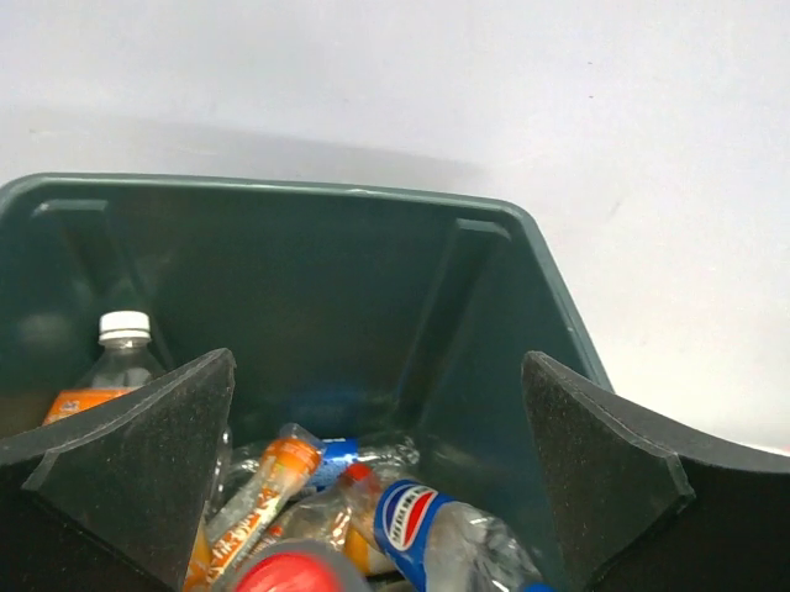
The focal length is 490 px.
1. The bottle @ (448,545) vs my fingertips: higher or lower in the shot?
lower
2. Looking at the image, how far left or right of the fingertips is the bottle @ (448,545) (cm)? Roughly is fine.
4 to the right
